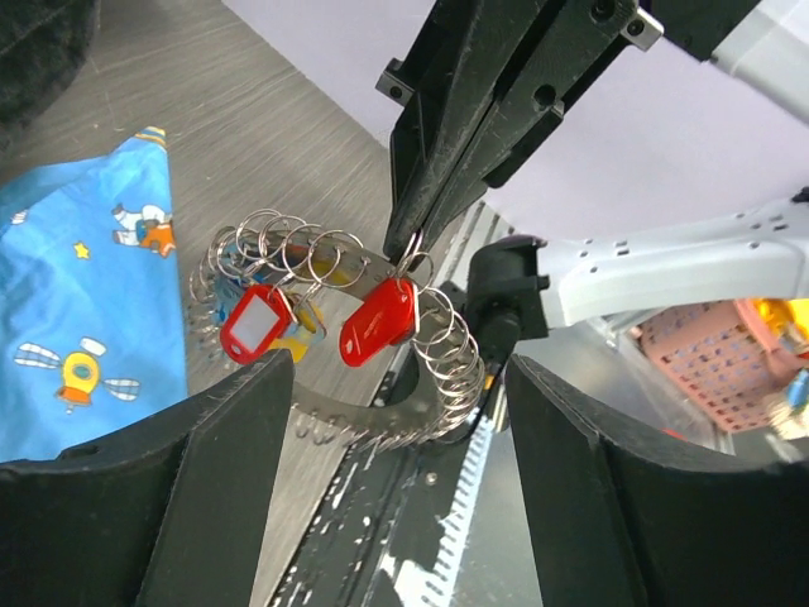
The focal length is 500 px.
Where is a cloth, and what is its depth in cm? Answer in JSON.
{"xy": [91, 315], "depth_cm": 31.8}
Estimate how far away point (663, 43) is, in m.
0.548
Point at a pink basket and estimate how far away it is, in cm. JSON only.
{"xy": [717, 350], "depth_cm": 72.2}
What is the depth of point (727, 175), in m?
0.608
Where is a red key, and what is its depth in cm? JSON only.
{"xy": [262, 316], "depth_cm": 20.0}
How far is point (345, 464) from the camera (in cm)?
39.4
